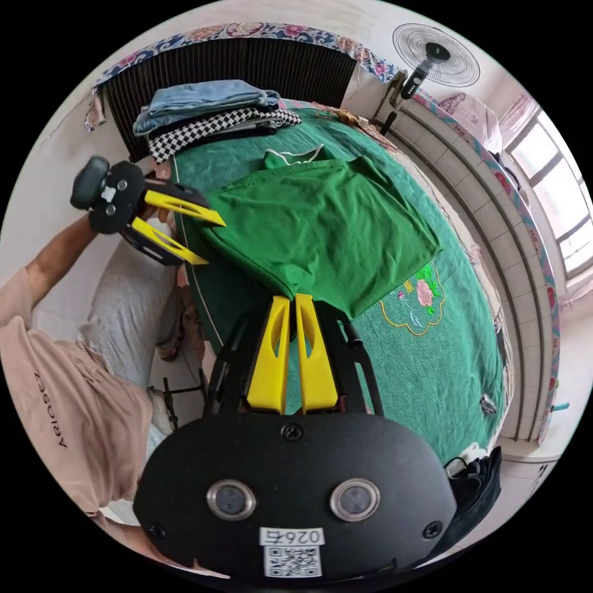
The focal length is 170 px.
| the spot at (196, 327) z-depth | 0.277 m. |
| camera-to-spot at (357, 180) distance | 0.405 m. |
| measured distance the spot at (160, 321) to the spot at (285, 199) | 0.385 m. |
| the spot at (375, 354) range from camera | 0.301 m. |
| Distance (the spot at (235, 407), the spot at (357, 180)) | 0.545 m. |
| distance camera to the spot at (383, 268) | 0.347 m. |
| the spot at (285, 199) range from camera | 0.340 m. |
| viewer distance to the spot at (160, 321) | 0.311 m. |
